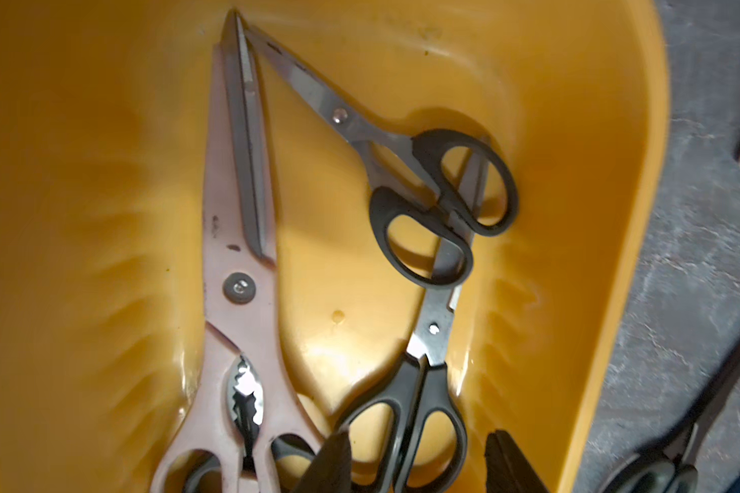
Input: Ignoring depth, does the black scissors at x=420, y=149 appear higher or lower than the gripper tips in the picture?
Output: In the picture, the black scissors at x=420, y=149 appears higher than the gripper tips.
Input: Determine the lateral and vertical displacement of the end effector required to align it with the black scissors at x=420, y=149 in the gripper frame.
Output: Go 0.1 cm to the right and 6.2 cm up.
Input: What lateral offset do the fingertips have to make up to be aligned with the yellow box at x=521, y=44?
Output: 3.6 cm to the right, approximately.
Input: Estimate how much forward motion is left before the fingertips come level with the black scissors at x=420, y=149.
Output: 7.6 cm along the approach axis.
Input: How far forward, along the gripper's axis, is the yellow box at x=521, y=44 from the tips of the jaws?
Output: Looks like 7.5 cm.
